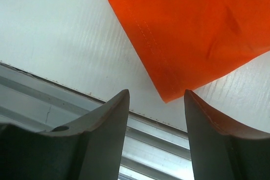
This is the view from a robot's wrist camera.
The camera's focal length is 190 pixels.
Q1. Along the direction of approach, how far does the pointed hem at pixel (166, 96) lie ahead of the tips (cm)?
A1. 1.2 cm in the pointing direction.

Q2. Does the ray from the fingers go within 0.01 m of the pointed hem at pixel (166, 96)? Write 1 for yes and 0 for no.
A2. 0

